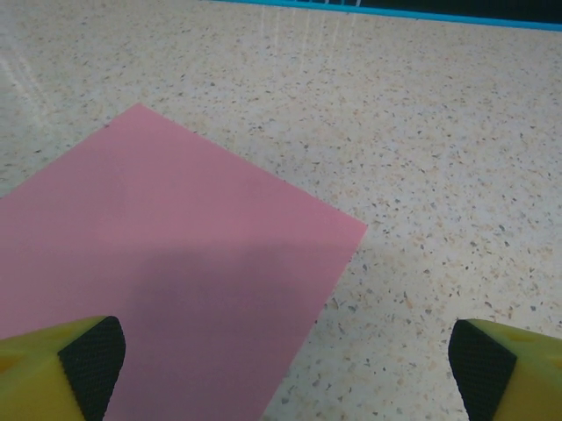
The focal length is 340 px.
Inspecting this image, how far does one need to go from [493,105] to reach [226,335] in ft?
0.94

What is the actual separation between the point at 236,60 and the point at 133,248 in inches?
7.34

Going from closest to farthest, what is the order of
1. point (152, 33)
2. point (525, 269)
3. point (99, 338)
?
point (99, 338) < point (525, 269) < point (152, 33)

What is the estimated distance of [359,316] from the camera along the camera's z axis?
0.579 feet

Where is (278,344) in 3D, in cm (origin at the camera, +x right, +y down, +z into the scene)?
(-0.1, 6.5, 16.5)

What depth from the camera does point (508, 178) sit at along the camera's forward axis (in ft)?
0.80

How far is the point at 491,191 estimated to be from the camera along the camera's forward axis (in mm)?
234

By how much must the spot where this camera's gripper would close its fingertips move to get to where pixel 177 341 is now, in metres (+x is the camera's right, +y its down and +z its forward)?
(-0.050, 0.028, 0.069)

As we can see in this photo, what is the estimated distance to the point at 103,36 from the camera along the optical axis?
11.58 inches

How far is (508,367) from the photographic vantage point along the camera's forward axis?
0.07 meters

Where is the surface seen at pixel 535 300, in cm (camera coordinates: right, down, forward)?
(14.3, 5.1, 19.0)

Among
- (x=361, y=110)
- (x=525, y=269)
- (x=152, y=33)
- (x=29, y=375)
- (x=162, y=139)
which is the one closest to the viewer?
(x=29, y=375)

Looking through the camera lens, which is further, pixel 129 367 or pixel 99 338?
pixel 129 367

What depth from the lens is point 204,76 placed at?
0.27m

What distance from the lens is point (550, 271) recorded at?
7.94 inches

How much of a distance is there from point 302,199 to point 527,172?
0.17 m

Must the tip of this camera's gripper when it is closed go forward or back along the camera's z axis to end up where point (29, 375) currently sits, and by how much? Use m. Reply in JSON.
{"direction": "back", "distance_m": 0.031}

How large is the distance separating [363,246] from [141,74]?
21.6 cm

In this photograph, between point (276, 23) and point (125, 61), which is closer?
point (125, 61)

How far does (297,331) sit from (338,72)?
0.735 feet

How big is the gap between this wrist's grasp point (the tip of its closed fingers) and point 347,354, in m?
0.09

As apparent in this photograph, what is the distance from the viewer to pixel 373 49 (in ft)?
1.06

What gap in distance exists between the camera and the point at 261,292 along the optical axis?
0.588 feet

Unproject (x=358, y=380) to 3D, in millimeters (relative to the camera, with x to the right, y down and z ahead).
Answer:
(36, 80, 159)

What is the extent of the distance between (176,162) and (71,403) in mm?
168

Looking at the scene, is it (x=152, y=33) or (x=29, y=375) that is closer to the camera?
(x=29, y=375)

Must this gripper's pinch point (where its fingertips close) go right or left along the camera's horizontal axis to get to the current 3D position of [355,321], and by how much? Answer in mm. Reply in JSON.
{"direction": "right", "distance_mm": 37}
